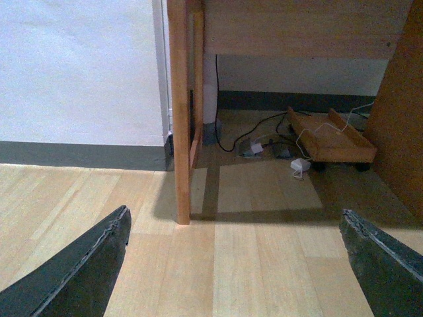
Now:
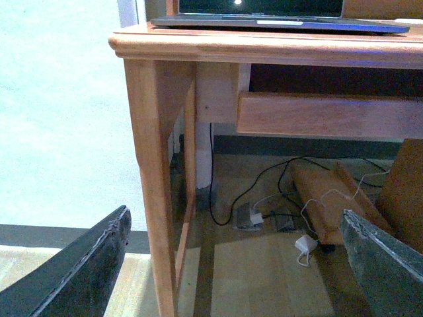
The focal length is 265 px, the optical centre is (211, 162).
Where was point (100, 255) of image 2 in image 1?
on the gripper
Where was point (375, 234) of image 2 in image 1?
on the gripper
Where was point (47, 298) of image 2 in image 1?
on the gripper
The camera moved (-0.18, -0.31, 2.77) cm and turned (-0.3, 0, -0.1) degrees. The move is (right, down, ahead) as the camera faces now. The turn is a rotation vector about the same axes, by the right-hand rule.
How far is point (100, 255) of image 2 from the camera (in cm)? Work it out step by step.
Match in image 1: it moves with the camera, so can't triangulate
Estimated depth ~ 7.7 cm
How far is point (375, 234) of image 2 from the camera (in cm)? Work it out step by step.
Match in image 1: it moves with the camera, so can't triangulate
Estimated depth ~ 8.4 cm
